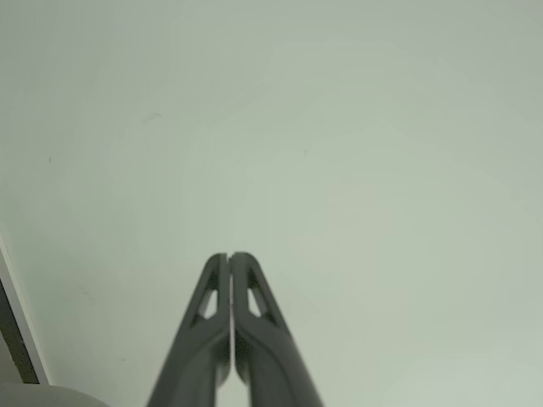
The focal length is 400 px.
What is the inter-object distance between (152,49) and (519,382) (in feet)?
3.449

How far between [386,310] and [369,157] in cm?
33.8

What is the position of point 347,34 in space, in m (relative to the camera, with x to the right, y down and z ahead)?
(0.102, -0.231, 0.578)

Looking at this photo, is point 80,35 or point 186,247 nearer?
point 80,35

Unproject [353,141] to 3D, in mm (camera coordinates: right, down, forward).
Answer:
(126, -95, 651)

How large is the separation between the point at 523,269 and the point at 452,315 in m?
0.154

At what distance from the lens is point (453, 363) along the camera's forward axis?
0.904 metres

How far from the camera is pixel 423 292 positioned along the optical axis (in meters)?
0.801

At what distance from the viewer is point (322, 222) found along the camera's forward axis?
0.715 metres

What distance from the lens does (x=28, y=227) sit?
673mm

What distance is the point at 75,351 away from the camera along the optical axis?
2.700 feet

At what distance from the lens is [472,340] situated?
0.873 meters

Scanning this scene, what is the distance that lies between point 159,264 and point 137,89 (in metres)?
0.322

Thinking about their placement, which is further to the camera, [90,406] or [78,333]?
[78,333]

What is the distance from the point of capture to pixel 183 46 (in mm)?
563

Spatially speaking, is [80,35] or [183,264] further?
[183,264]

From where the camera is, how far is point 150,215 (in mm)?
682

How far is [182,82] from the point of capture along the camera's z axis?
586 millimetres

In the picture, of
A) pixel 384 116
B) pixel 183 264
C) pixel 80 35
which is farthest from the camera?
pixel 183 264

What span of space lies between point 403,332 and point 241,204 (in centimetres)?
45.4

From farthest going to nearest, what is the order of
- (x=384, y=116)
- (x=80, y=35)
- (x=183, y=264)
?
(x=183, y=264) > (x=384, y=116) > (x=80, y=35)

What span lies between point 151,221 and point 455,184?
1.692ft

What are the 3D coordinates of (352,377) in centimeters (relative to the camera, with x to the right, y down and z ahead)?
(18.4, 40.0, 91.1)
